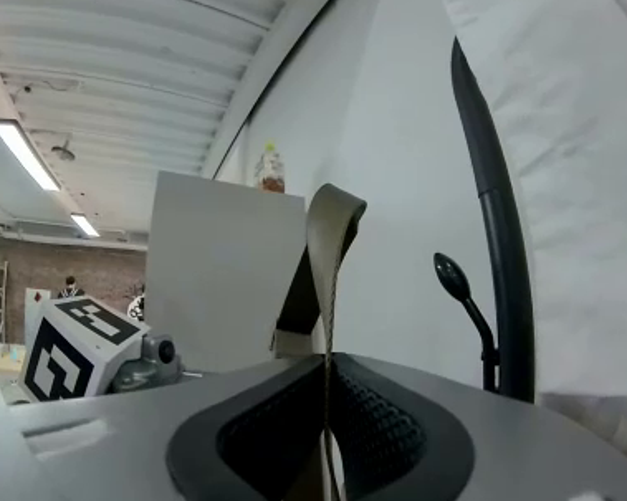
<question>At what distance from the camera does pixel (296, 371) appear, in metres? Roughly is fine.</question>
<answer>0.09</answer>
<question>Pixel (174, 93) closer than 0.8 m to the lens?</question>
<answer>nope</answer>
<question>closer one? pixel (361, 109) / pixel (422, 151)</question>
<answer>pixel (422, 151)</answer>
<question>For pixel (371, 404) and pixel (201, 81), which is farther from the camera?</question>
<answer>pixel (201, 81)</answer>
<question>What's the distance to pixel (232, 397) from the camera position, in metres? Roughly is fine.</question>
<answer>0.07</answer>
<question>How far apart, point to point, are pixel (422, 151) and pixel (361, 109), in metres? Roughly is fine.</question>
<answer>0.30</answer>
